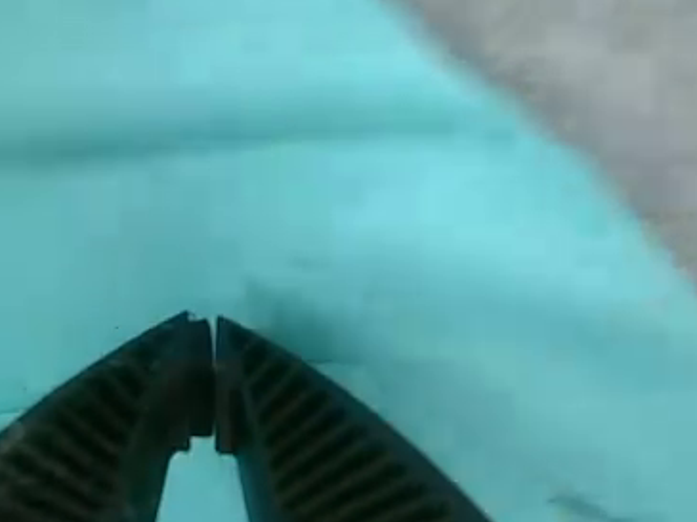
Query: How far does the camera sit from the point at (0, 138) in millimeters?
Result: roughly 123 millimeters
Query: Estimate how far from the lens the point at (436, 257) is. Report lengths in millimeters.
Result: roughly 135 millimeters
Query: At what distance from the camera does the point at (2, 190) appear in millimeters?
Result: roughly 127 millimeters
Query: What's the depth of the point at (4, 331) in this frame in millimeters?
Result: roughly 136 millimeters
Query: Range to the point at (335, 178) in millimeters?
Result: roughly 129 millimeters
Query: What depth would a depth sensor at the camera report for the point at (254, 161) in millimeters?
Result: roughly 127 millimeters
